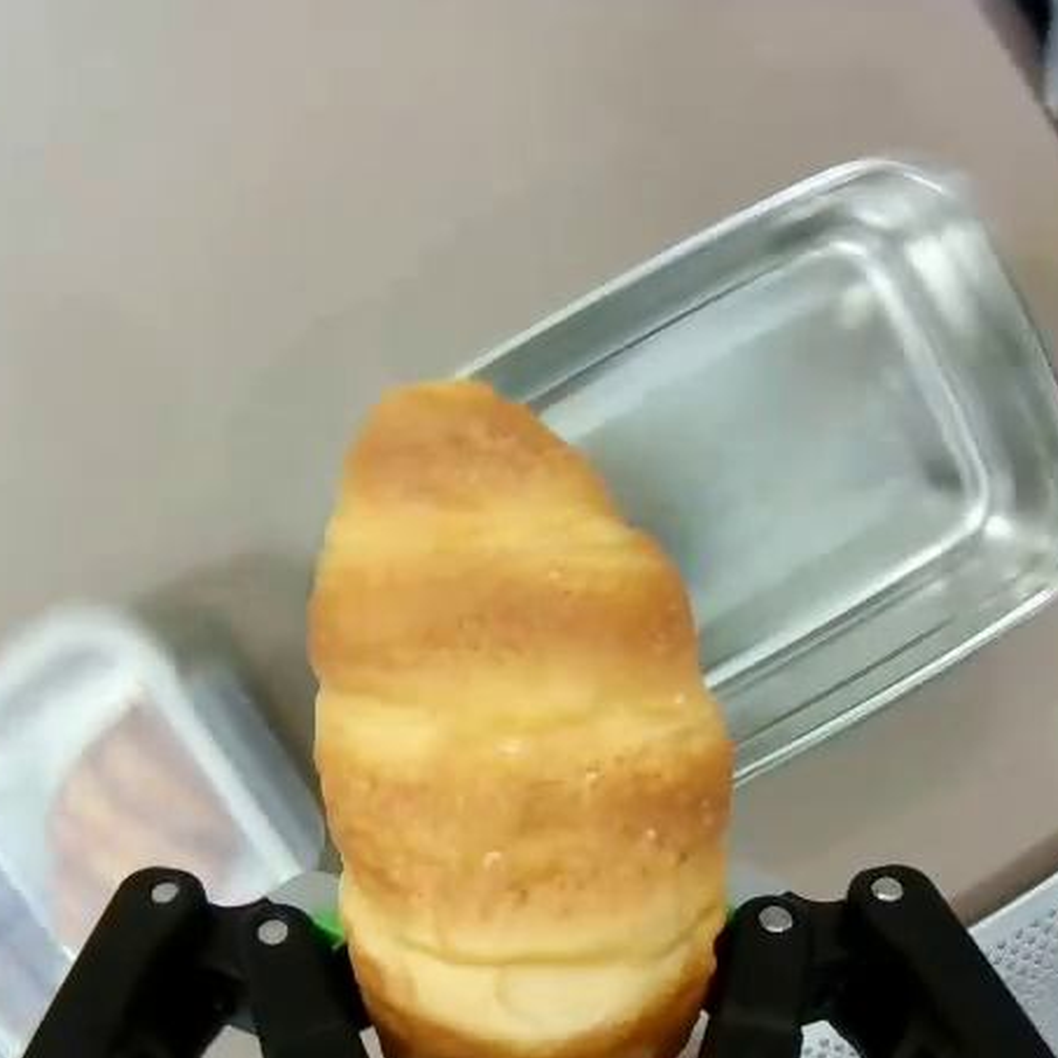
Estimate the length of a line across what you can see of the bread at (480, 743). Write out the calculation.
Real size ≈ 4.8 cm
Opposite edges: (315, 754), (725, 728)
Size in the image = √((725 − 315)² + (754 − 728)²) = 411 px
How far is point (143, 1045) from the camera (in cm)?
8.1
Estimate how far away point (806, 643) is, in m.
0.255
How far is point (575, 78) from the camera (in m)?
0.234
